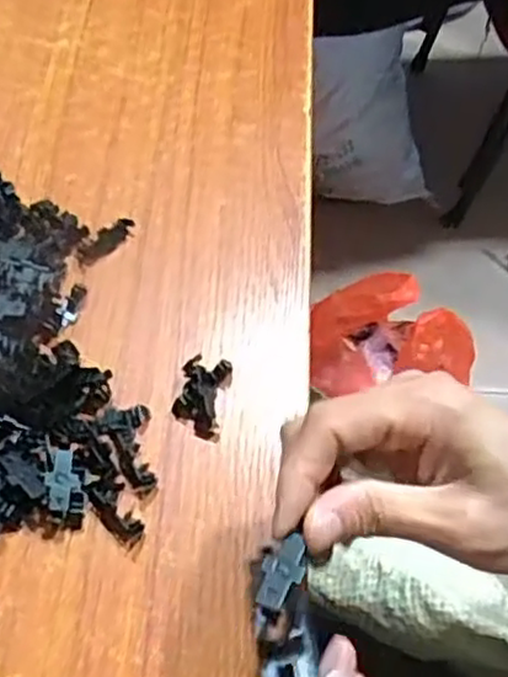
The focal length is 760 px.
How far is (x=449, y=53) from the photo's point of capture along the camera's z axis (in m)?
1.36

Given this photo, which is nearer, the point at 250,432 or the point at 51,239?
the point at 250,432

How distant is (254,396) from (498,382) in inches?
28.75

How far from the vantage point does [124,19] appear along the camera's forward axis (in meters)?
0.52

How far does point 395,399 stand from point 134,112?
0.972ft

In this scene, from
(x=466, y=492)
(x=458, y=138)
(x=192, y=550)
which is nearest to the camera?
(x=466, y=492)

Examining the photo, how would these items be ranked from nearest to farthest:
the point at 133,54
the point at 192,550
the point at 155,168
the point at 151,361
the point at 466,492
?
1. the point at 466,492
2. the point at 192,550
3. the point at 151,361
4. the point at 155,168
5. the point at 133,54

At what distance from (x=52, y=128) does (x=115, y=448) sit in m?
0.23

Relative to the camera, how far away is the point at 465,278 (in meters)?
1.08

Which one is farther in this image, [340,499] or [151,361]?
[151,361]

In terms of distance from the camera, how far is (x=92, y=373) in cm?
35.8

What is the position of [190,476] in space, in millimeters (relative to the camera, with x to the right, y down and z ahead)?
(-29, 63, 349)

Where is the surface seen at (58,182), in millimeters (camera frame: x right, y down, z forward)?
(-115, -92, 442)

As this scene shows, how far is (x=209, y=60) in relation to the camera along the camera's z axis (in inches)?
19.32

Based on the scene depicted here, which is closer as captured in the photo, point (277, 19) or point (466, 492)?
point (466, 492)

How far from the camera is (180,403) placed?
1.182 feet

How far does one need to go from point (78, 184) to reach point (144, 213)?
4.8 cm

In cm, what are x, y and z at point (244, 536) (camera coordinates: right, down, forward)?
(-0.4, 8.5, 33.3)

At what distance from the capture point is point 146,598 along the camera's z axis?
320 millimetres

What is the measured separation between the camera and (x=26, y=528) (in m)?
0.34

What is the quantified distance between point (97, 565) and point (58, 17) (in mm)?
383

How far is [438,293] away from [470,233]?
0.17 meters

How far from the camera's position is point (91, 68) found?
0.49 meters
